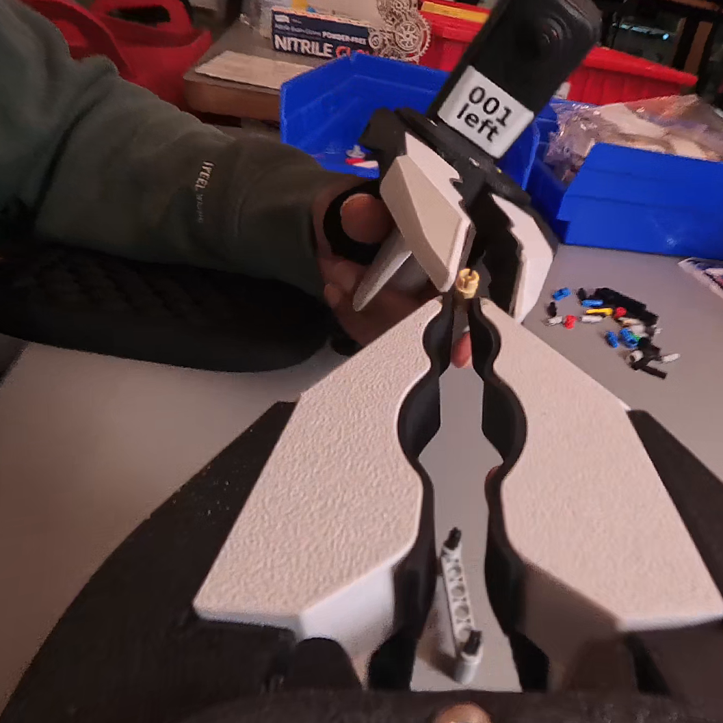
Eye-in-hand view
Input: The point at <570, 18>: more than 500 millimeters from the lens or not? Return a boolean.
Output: false
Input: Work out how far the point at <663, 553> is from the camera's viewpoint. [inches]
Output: ~2.5 inches
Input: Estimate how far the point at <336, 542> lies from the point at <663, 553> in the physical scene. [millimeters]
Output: ~42 millimeters
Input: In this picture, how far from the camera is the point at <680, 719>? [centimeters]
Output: ~4.6 centimeters
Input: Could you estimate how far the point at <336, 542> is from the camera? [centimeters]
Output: ~7.4 centimeters
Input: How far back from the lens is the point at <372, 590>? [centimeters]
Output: ~6.9 centimeters
